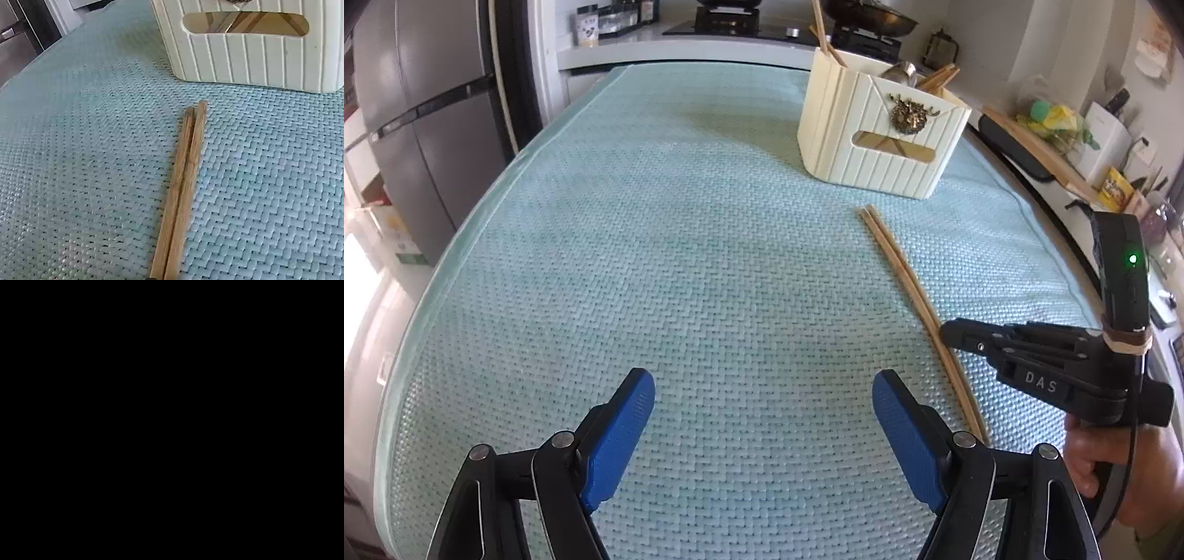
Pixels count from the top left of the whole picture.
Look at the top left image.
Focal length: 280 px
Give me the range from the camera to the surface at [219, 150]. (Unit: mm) ~181 millimetres
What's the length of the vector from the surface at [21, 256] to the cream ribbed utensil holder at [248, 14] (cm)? ~23.3 centimetres
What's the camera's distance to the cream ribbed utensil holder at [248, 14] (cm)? ~19.1 centimetres
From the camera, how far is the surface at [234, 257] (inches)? ~4.9 inches
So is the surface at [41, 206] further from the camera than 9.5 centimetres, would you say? yes
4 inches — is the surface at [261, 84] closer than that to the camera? no
